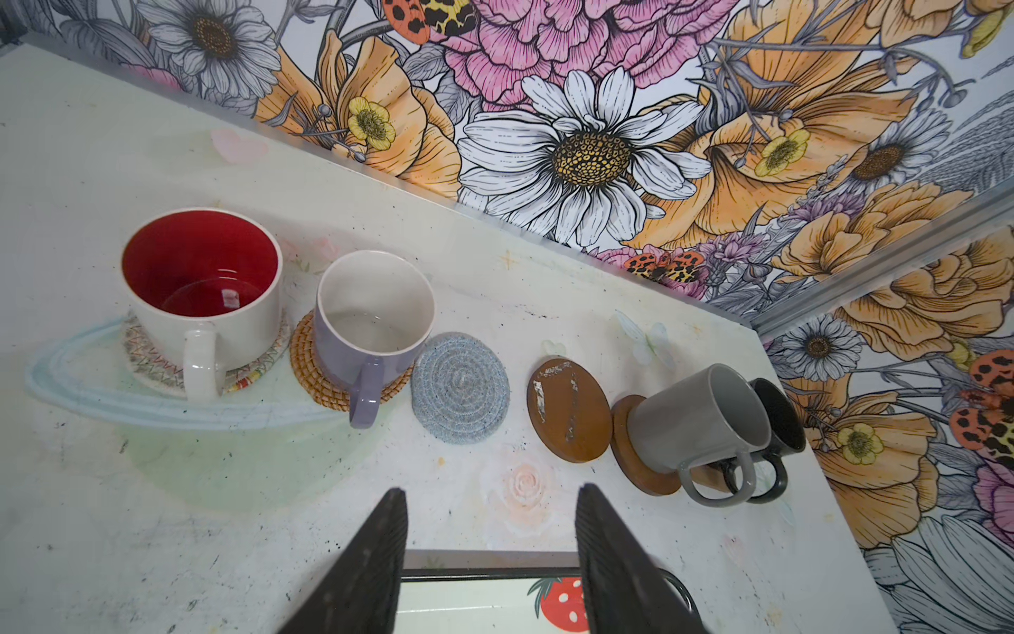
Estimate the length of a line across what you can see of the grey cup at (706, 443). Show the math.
Actual size ≈ 12.5 cm
Opposite edges: (656, 471), (765, 412)
Apparent size = √((765 − 656)² + (471 − 412)²) = 124 px
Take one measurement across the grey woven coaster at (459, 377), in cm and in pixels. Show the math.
Actual size ≈ 10.5 cm
Opposite edges: (432, 433), (487, 347)
Apparent size = √((487 − 432)² + (433 − 347)²) = 102 px
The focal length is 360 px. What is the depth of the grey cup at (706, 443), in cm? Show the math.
Depth = focal length × actual size ÷ apparent size = 360 × 12.5 ÷ 124 = 36.3 cm
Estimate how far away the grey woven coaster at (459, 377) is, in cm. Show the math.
Depth = focal length × actual size ÷ apparent size = 360 × 10.5 ÷ 102 = 37.1 cm
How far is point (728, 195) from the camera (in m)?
0.531
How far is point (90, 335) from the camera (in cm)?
25.4
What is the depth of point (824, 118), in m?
0.444
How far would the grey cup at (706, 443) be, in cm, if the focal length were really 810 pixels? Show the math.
Depth = focal length × actual size ÷ apparent size = 810 × 12.5 ÷ 124 = 81.7 cm
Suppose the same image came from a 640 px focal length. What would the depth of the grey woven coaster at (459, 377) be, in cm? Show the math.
Depth = focal length × actual size ÷ apparent size = 640 × 10.5 ÷ 102 = 65.9 cm
